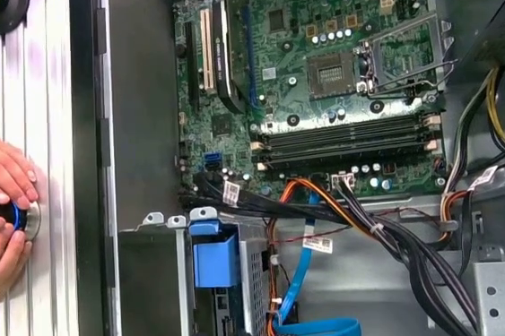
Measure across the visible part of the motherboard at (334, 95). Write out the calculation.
Physical size ≈ 24.8 cm
Edges: (178, 95), (439, 95)
Size in pixels = 439 - 178 = 261 px
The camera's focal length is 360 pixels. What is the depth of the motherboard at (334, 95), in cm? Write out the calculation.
Distance = focal length × physical size / size in pixels = 360 × 24.8 / 261 = 34.2 cm
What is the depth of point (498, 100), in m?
0.300
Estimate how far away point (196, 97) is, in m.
0.372
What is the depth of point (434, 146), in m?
0.283
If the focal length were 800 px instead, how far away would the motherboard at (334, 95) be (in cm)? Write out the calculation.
Distance = focal length × physical size / size in pixels = 800 × 24.8 / 261 = 76.0 cm
